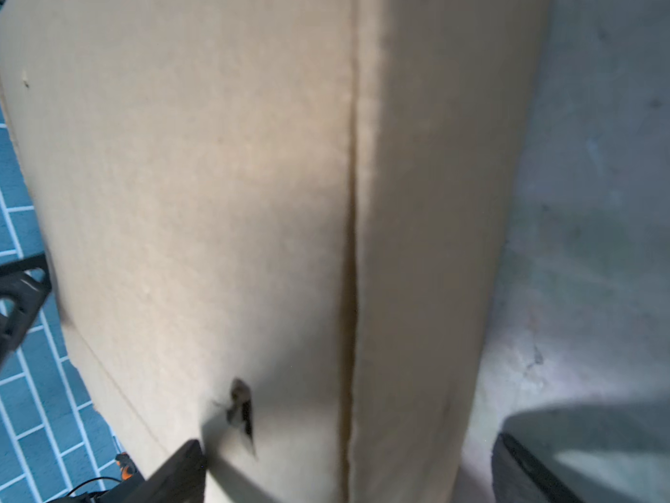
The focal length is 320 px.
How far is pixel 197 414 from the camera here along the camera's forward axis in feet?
0.323

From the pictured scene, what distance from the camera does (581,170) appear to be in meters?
0.069

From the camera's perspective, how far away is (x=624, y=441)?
2.88 inches

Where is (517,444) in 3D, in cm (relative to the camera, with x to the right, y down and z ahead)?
(4.9, 4.8, 8.4)

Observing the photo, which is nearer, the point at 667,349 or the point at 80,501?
the point at 667,349

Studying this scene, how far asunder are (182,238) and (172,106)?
27 mm

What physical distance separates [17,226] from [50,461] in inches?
15.33

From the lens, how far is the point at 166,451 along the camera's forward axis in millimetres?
131

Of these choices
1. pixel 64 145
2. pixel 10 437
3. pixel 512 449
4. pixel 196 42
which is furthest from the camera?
pixel 10 437

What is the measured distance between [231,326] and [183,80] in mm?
47

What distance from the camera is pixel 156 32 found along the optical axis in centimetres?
6.8

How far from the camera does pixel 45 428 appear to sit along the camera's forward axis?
571mm

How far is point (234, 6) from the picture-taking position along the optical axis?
0.051 metres

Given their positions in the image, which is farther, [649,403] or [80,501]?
[80,501]

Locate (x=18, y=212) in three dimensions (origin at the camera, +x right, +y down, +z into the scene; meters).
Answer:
(-0.538, -0.060, 0.566)

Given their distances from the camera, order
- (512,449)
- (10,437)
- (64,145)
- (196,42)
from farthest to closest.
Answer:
(10,437) > (64,145) > (512,449) > (196,42)

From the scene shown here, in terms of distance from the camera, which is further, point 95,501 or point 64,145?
point 95,501

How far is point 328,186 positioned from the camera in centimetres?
4.7

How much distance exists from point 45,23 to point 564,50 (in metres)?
0.172

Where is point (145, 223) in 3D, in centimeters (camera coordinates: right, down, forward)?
(-5.2, -0.7, 9.1)

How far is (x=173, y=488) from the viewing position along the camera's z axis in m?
0.075

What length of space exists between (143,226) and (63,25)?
75 millimetres

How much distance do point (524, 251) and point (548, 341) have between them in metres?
0.022
